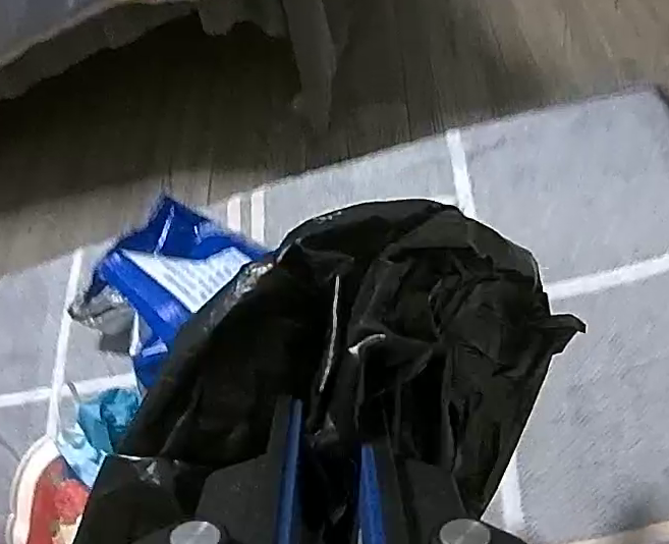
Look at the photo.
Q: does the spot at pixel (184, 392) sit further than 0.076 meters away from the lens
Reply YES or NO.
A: YES
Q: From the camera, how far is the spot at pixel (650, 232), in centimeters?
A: About 27.2 centimeters
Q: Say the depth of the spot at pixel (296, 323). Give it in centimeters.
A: About 12.5 centimeters
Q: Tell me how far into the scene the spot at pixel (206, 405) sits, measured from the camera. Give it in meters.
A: About 0.118 meters
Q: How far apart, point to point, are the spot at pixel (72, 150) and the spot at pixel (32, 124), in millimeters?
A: About 156 millimeters
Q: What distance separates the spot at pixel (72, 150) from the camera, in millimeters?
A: About 856 millimeters
